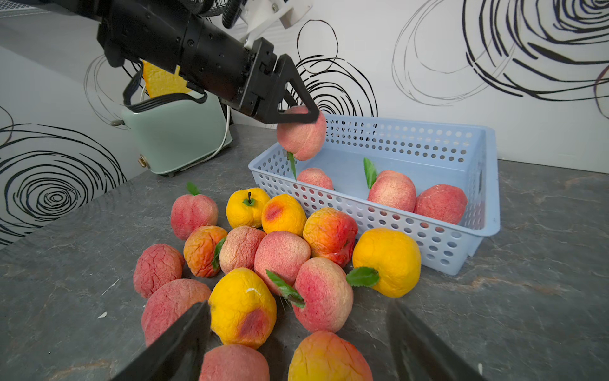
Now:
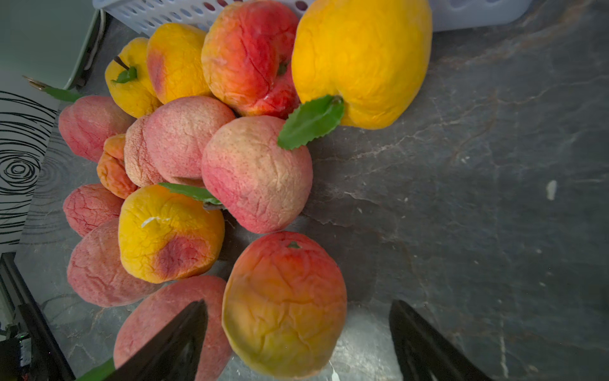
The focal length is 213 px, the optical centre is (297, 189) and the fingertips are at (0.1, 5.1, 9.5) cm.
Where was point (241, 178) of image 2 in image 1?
[329, 287]
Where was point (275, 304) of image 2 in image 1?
[344, 364]
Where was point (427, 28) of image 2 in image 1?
[420, 262]
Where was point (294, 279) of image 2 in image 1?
[354, 356]
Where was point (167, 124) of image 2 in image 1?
[286, 242]
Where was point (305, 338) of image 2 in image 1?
out of view
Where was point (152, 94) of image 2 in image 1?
[254, 217]
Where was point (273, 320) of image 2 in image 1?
[343, 374]
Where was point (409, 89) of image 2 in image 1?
[411, 283]
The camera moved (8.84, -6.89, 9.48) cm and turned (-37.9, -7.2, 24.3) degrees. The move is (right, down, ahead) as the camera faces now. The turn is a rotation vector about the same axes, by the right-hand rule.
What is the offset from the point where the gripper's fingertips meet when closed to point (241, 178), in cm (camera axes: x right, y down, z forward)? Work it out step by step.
Same point in image 1: (329, 287)
Lens distortion: small
Corrected for the turn = (329, 287) rotated by (37.9, 7.2, -24.3) degrees = (362, 116)
Shift in x = 362 - 241 = 121 px
Pixels from centre = 362 - 297 = 65 px
Depth = (focal length · move right - pixels from centre · move ahead) / shift = (213 · 8.84 - 65 · 9.48) / 121 = (1882.92 - 616.2) / 121 = 1266.72 / 121 = 10.5 cm
Right of the camera = (x - centre x) · depth / focal length = (241 - 297) · 10.5 / 213 = -2.8 cm
Down from the camera = (y - centre y) · depth / focal length = (178 - 189) · 10.5 / 213 = -0.5 cm
From the fingertips = (right, down, depth) - fingertips = (-2.8, -0.5, 10.5) - (0.1, 5.1, 9.5) = (-2.9, -5.6, 1.0) cm
Between the fingers? no
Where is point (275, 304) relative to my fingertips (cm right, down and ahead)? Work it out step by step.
Same point in image 1: (344, 364)
Lens distortion: small
Corrected for the turn = (344, 364) rotated by (37.9, 7.2, -24.3) degrees = (390, 169)
Shift in y = 169 - 304 = -135 px
Pixels from centre = 169 - 189 = -20 px
Depth = (focal length · move down - pixels from centre · move ahead) / shift = (213 · (-6.89) - (-20) · 9.48) / (-135) = (-1467.57 - (-189.6)) / (-135) = -1277.97 / (-135) = 9.5 cm
Right of the camera ≈ -1.0 cm
Down from the camera ≈ 4.8 cm
From the fingertips = (right, down, depth) - fingertips = (-1.0, 4.8, 9.5) - (0.1, 5.1, 9.5) = (-1.1, -0.3, 0.0) cm
Between the fingers? yes
